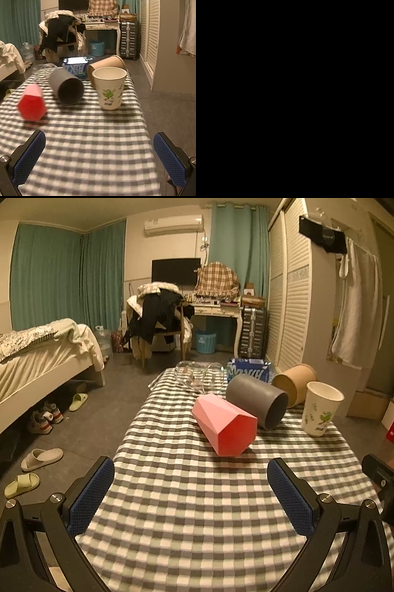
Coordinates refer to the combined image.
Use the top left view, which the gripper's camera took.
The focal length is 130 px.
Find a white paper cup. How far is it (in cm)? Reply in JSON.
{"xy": [109, 89], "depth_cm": 25.5}
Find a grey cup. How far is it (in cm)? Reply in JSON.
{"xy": [66, 87], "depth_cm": 32.5}
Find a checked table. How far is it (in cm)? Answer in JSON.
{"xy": [91, 153], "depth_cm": 19.7}
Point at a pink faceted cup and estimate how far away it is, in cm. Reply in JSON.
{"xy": [31, 102], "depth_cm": 24.0}
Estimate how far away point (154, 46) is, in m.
1.406
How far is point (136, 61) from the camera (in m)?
2.238
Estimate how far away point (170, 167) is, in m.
0.072
